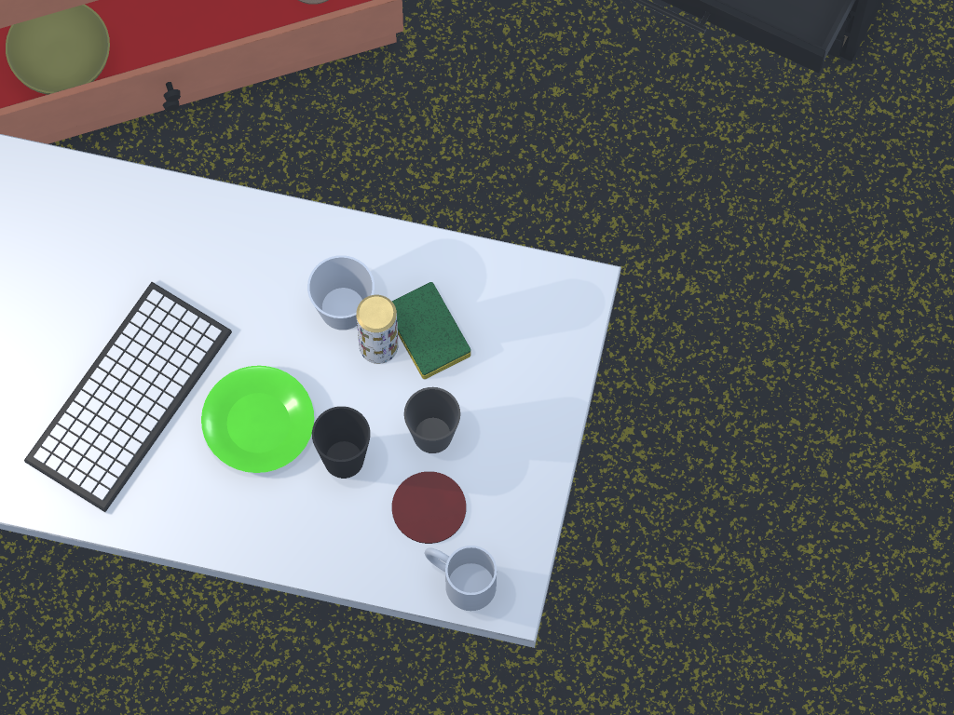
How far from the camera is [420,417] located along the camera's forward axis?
454.3 centimetres

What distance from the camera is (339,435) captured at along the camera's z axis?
452.6 centimetres

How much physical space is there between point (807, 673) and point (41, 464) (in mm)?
1442

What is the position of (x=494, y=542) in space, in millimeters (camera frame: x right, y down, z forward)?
(23, 245, 4505)

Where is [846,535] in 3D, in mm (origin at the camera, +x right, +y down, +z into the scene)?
(592, 286, 5459)

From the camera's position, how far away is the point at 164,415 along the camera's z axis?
4547 mm

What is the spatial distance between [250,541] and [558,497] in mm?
413

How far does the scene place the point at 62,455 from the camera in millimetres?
4525

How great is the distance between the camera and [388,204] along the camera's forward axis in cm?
564.3

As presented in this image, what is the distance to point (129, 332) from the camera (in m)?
4.582

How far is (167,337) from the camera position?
4583 millimetres

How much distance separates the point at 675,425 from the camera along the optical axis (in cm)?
551.9

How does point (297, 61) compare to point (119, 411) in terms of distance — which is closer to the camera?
point (119, 411)

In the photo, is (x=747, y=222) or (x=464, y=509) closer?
(x=464, y=509)

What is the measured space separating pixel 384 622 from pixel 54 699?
534 mm

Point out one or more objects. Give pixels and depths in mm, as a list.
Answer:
- coaster (429, 507): 4516 mm
- can (377, 329): 4461 mm

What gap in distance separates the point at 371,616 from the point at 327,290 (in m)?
0.951
